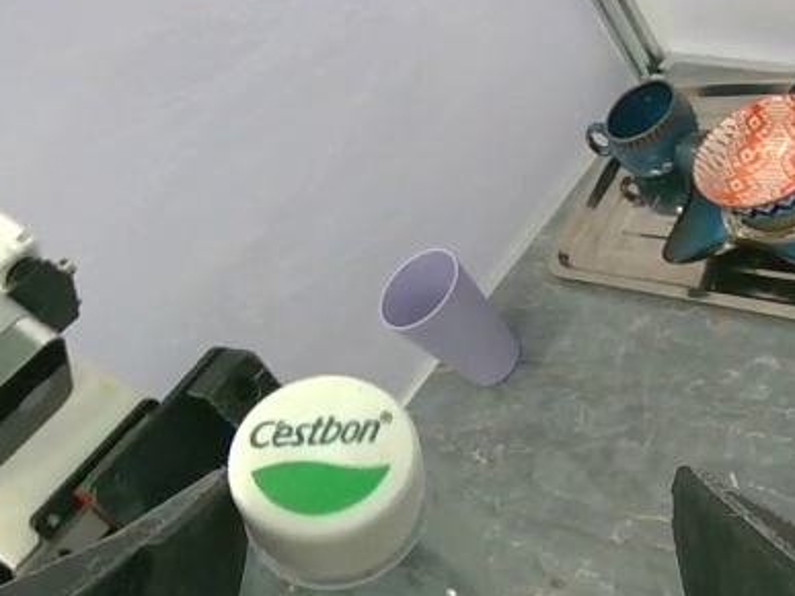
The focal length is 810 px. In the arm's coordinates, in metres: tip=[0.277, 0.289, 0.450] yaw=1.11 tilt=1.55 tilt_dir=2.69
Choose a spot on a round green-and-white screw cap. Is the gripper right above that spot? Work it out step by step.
Round green-and-white screw cap: at (327, 475)
Spot straight below the gripper: (462, 485)
Offset right in the image ≈ -0.008 m
Offset up in the image ≈ -0.009 m
Image right, in the arm's axes = (cos(yaw), sin(yaw)) = (cos(1.11), sin(1.11)) = (0.445, 0.896)
Image up, in the arm's axes = (-sin(yaw), cos(yaw)) = (-0.896, 0.445)
Move = offset right * image right + offset up * image up = -0.008 * (0.445, 0.896) + (-0.009) * (-0.896, 0.445) = (0.005, -0.011) m
Target = tip + move = (0.277, 0.289) + (0.005, -0.011) = (0.282, 0.278) m
Distance to move = sqrt(0.005^2 + (-0.011)^2) = 0.012 m
Lined up (within 0.02 m)? 0.012 < 0.02, so yes
